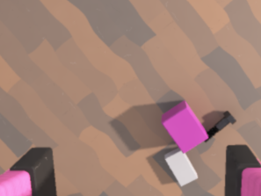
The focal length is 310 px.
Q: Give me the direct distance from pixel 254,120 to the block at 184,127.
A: 112 millimeters
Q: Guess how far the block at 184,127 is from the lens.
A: 397 millimeters
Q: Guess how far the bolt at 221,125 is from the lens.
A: 418 millimeters
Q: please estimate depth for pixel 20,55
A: 443 millimeters
